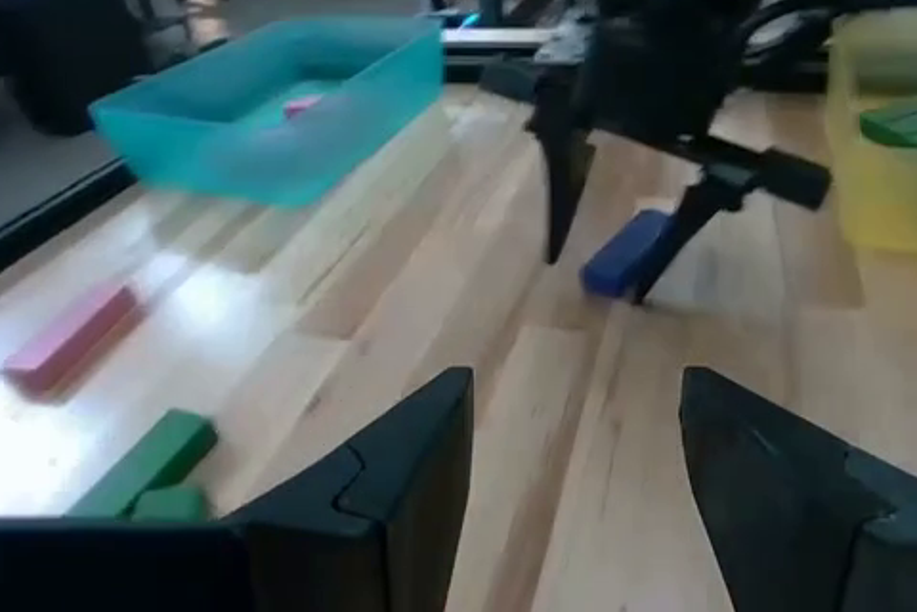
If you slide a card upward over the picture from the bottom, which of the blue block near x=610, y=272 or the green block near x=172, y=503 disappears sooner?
The green block
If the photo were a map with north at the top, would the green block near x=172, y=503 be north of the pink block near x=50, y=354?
No
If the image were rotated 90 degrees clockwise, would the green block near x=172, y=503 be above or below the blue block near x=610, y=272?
Above
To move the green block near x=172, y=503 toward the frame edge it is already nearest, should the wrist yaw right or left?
Right
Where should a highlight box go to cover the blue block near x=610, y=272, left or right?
Right
